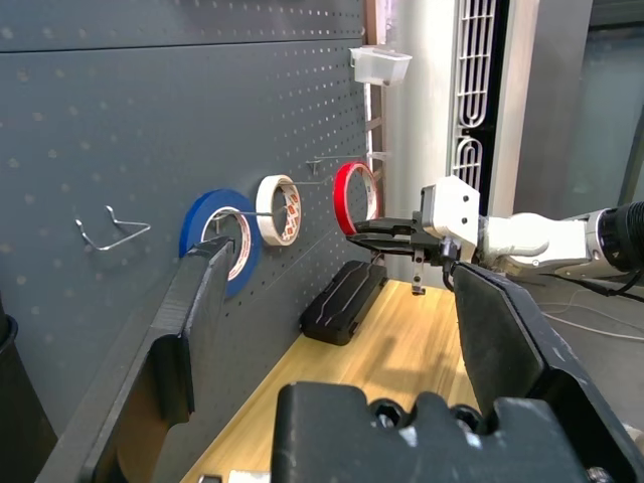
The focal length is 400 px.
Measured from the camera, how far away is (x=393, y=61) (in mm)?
631

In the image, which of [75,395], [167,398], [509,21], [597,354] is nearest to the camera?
[167,398]

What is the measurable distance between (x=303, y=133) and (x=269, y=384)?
342mm

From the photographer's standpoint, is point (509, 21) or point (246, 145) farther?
point (509, 21)

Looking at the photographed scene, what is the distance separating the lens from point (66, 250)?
0.936 feet

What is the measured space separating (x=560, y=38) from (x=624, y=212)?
119.3 centimetres

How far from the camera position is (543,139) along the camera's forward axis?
4.475 ft

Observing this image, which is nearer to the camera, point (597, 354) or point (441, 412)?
point (441, 412)

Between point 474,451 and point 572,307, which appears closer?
point 474,451

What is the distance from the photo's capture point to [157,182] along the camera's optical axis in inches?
13.72

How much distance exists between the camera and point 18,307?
0.857ft

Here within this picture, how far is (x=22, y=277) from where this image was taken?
26.2 centimetres

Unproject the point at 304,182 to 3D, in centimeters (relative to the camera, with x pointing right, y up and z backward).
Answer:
(-2.2, 8.7, -56.1)

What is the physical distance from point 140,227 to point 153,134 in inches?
3.24

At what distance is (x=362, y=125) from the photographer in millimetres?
732

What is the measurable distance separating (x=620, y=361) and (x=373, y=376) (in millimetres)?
1104

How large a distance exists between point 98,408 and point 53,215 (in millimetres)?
260

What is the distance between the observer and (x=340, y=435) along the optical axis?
0.060 metres

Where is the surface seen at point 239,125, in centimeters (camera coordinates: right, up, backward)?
(-8.8, 13.1, -43.8)

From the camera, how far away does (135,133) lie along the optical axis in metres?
0.328

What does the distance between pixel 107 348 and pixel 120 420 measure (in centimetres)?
28.9

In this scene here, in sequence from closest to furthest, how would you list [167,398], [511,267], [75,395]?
[167,398], [75,395], [511,267]

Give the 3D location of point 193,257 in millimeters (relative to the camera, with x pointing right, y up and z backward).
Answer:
(-35, -4, -109)
